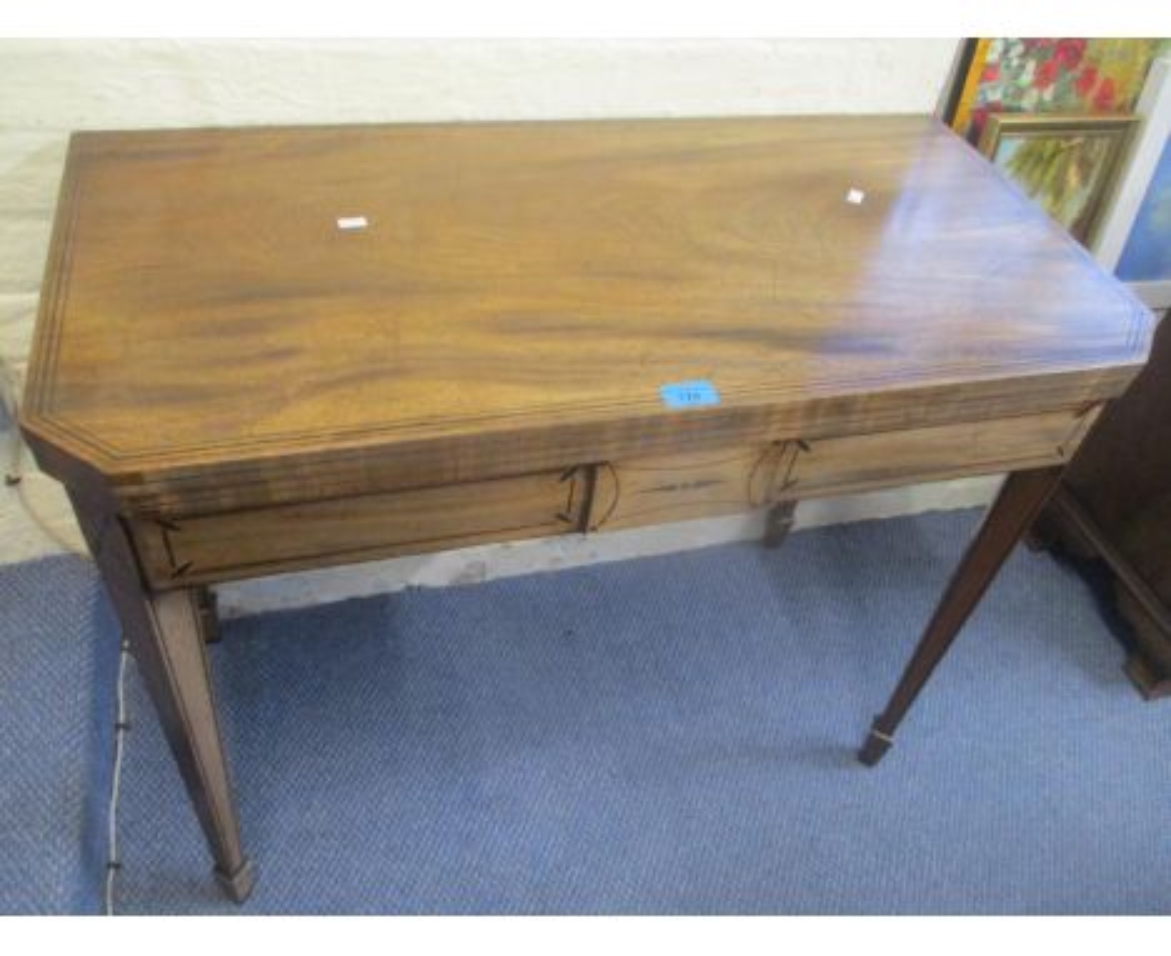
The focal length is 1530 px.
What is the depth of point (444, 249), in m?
1.82
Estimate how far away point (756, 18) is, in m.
2.09
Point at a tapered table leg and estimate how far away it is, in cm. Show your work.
Pixel: (176, 684)
Endpoints: (76, 494), (251, 889)
Size in pixels = sqrt((251 - 76)^2 + (889 - 494)^2) = 432 px
Physical size ≈ 50.0 cm
Distance from the camera = focal length * physical size / size in pixels = 1530 * 50.0 / 432 = 177.1 cm
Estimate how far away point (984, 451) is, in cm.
187.1
